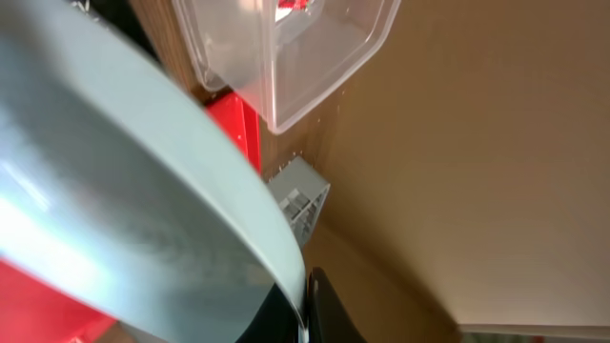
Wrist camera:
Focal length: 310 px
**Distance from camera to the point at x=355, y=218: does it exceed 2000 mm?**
No

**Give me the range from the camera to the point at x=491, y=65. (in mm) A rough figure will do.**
The camera is 459 mm from the point at x=491, y=65.

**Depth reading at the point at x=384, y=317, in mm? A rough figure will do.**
Close to 1010 mm.

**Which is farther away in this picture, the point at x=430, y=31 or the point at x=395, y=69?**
It's the point at x=395, y=69.

